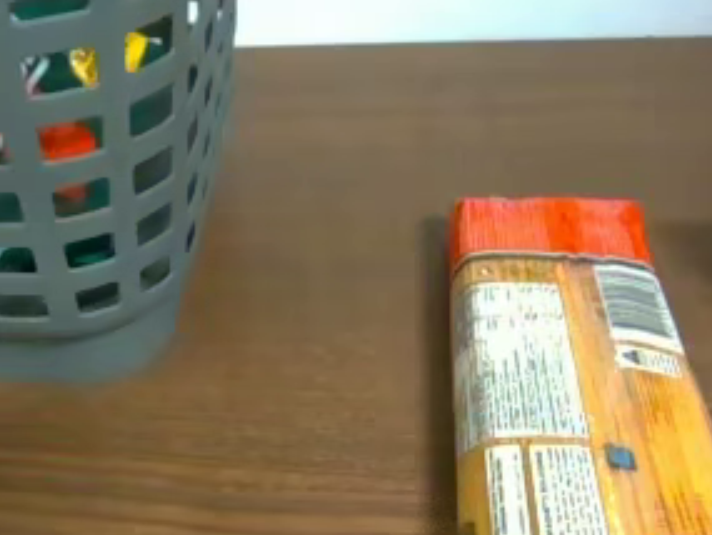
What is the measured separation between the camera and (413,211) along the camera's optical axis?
0.436m

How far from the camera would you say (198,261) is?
394mm

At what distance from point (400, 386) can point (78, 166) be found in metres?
0.160

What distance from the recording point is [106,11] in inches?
8.41

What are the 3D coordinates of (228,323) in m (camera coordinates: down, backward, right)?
(0.025, -0.358, -0.057)

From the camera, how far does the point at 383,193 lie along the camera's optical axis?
44.8cm

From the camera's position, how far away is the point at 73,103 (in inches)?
8.96

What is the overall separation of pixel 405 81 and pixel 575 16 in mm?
139

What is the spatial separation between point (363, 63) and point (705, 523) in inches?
15.76

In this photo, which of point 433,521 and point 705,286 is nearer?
point 433,521

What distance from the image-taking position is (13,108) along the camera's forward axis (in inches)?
8.72

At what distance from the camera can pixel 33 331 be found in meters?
0.291

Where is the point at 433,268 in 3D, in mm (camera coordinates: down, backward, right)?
(1, -397, 35)

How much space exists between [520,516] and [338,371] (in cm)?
10.9

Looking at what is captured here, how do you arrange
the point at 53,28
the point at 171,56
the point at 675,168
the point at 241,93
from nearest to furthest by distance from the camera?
1. the point at 53,28
2. the point at 171,56
3. the point at 675,168
4. the point at 241,93

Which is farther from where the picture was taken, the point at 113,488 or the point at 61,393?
the point at 61,393

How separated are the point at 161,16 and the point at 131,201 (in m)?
0.063

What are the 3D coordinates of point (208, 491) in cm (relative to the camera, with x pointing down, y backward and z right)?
(8.1, -28.6, -5.3)

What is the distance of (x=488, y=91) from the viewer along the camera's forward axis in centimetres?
54.7

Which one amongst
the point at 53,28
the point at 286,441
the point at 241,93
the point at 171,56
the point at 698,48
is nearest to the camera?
the point at 53,28

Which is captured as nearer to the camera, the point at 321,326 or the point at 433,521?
the point at 433,521

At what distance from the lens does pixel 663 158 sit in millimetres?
485

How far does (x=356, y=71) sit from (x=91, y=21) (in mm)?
368
